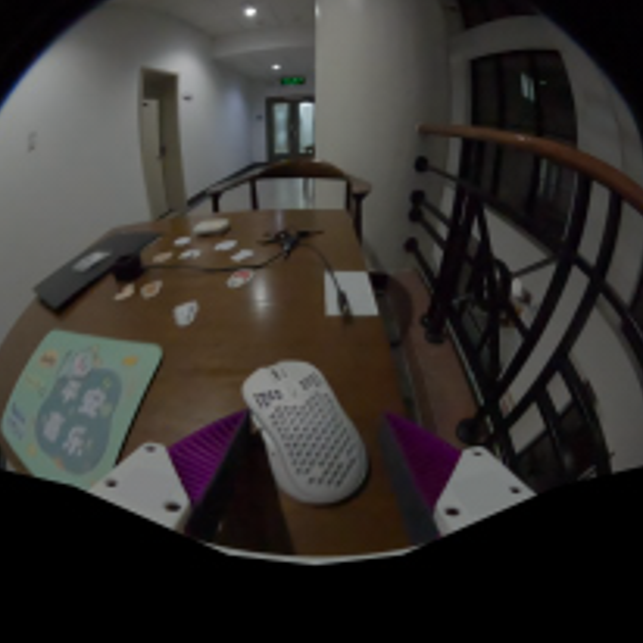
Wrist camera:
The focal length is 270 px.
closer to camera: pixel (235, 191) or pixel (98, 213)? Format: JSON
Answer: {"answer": "pixel (98, 213)"}
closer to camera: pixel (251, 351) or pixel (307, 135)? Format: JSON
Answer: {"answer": "pixel (251, 351)"}
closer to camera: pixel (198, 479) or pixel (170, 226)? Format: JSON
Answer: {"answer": "pixel (198, 479)"}
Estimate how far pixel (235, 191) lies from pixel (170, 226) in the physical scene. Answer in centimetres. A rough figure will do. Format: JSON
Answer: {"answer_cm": 408}
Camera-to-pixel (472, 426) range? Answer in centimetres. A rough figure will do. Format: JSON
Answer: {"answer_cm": 77}
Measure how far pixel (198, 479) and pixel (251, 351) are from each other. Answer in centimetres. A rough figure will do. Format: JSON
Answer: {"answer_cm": 18}
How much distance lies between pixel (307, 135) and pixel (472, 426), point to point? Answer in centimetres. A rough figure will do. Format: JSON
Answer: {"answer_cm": 677}
